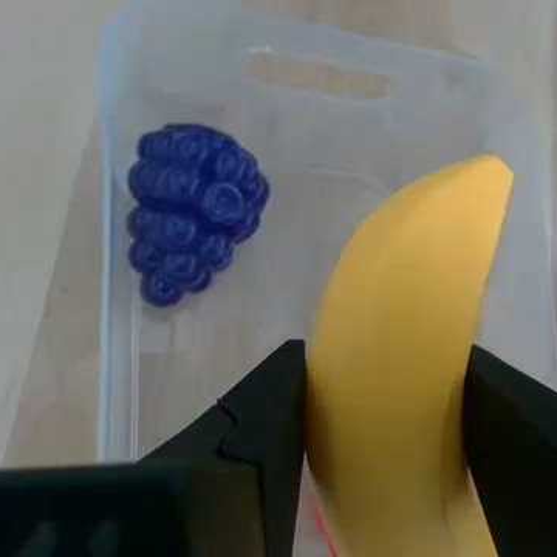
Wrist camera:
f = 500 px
Please find the distance between the yellow banana at (406,372) and the gripper's fingertips.
[A] 28 mm
[B] 15 mm

[A] 28 mm

